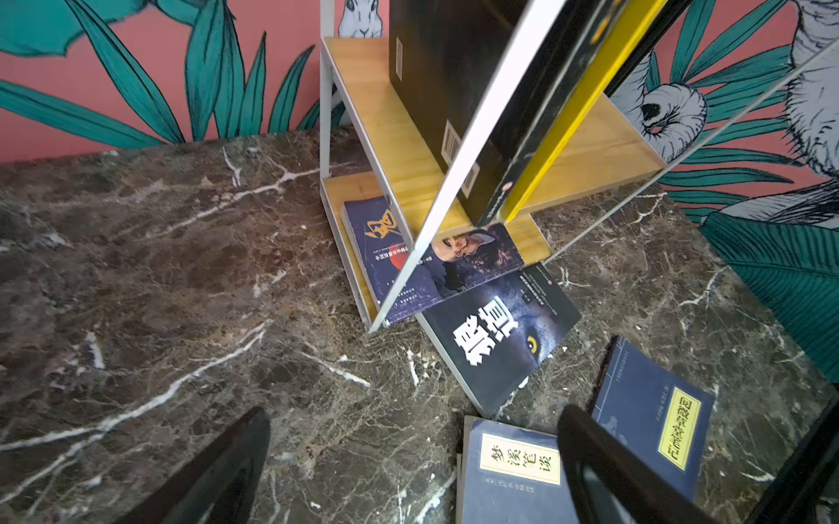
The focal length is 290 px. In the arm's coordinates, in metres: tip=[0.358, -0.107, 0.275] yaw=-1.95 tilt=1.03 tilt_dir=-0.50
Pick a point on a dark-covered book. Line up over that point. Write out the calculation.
Dark-covered book: at (496, 330)
Where the gripper would land: (358, 441)
Offset right in the image ≈ 0.170 m
Offset up in the image ≈ 0.117 m
Image right, in the arm's axes = (cos(yaw), sin(yaw)) = (cos(-1.95), sin(-1.95)) = (-0.370, -0.929)
Image up, in the arm's axes = (-sin(yaw), cos(yaw)) = (0.929, -0.370)
Move = offset right · image right + offset up · image up = 0.170 · (-0.370, -0.929) + 0.117 · (0.929, -0.370) = (0.046, -0.201) m
New position = tip + move = (0.358, -0.107) + (0.046, -0.201) = (0.404, -0.308) m
Distance to move = √(0.046² + (-0.201)²) = 0.206 m
Already lined up (within 0.02 m)? 0.206 ≥ 0.02, so no
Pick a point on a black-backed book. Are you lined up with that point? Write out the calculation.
Black-backed book: at (450, 39)
Where the gripper would land: (358, 441)
Offset right in the image ≈ 0.016 m
Offset up in the image ≈ 0.165 m
Image right, in the arm's axes = (cos(yaw), sin(yaw)) = (cos(-1.95), sin(-1.95)) = (-0.370, -0.929)
Image up, in the arm's axes = (-sin(yaw), cos(yaw)) = (0.929, -0.370)
Move = offset right · image right + offset up · image up = 0.016 · (-0.370, -0.929) + 0.165 · (0.929, -0.370) = (0.147, -0.076) m
New position = tip + move = (0.358, -0.107) + (0.147, -0.076) = (0.505, -0.183) m
Distance to move = √(0.147² + (-0.076)²) = 0.165 m
Lined up (within 0.02 m)? 0.165 ≥ 0.02, so no
